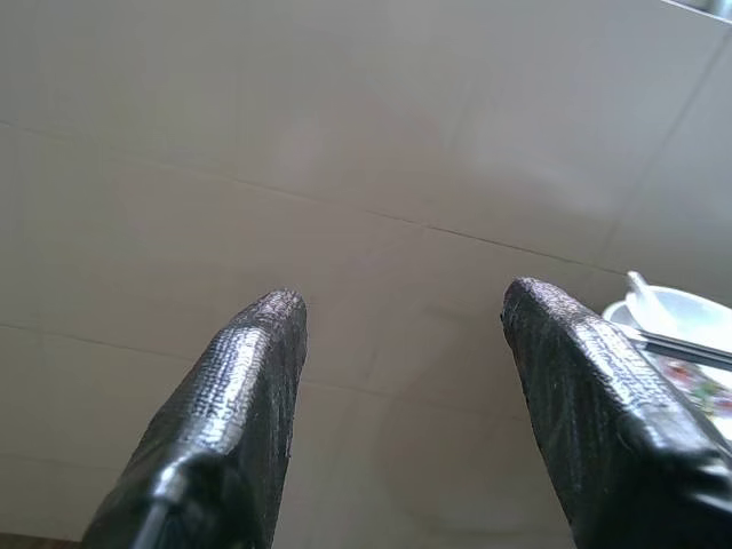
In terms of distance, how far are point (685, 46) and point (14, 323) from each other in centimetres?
71.7

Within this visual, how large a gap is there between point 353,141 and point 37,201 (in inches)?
12.27

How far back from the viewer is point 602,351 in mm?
68

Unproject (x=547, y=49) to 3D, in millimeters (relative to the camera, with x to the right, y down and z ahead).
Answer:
(147, -177, 370)

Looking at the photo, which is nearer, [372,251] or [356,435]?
[372,251]

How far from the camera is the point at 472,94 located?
15.25 inches

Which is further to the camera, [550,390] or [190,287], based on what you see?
[190,287]

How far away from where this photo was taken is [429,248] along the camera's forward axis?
463mm

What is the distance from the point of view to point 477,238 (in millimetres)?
458

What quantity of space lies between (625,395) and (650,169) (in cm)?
44.2

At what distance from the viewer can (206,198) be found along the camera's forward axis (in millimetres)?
437

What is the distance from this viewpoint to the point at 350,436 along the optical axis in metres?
0.62

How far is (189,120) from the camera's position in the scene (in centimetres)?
40.0

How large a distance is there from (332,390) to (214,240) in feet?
0.78

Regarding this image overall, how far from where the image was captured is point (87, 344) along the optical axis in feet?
1.76

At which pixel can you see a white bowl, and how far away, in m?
(695, 320), 0.353 m

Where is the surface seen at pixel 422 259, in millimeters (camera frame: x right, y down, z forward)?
(58, -11, 469)

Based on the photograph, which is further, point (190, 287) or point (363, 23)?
point (190, 287)
